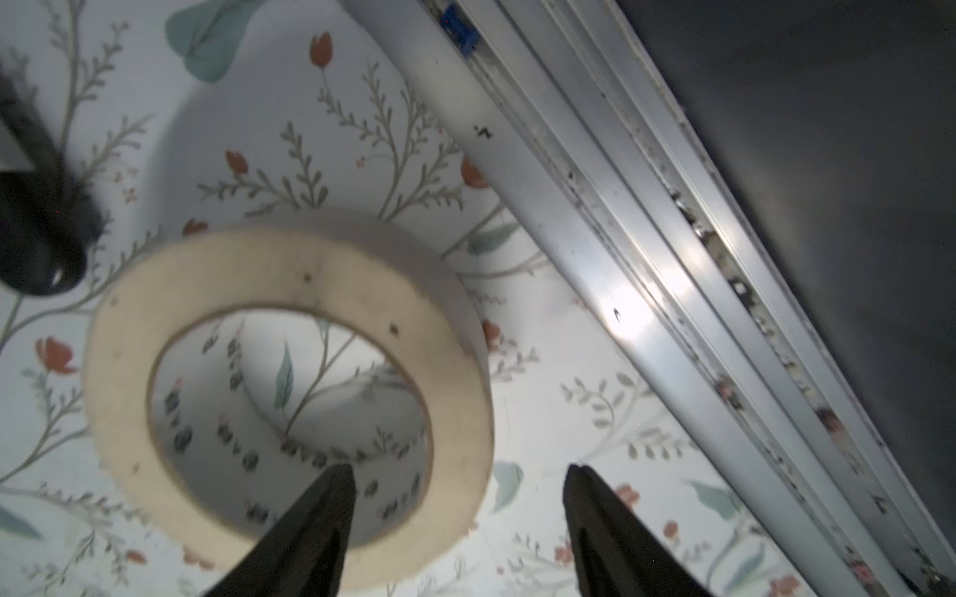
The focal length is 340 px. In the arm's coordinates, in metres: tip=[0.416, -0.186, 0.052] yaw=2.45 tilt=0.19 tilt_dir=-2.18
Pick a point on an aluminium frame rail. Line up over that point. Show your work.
Aluminium frame rail: pixel (596, 232)
Going straight down, the gripper lands at: (465, 471)
Error right in the picture ≈ 0.052 m
Error up in the picture ≈ 0.060 m
Picture right, in the arm's axes = (cos(yaw), sin(yaw)) = (cos(2.45), sin(2.45)) = (-0.770, 0.638)
Picture up, in the arm's axes = (-sin(yaw), cos(yaw)) = (-0.638, -0.770)
Move = error right * picture right + error up * picture up = 0.052 * (-0.770, 0.638) + 0.060 * (-0.638, -0.770) = (-0.078, -0.013) m
Target = tip + move = (0.416, -0.186) + (-0.078, -0.013) = (0.338, -0.199) m
Distance to move = sqrt((-0.078)^2 + (-0.013)^2) = 0.079 m
Already lined up (within 0.02 m)? 0.079 >= 0.02, so no
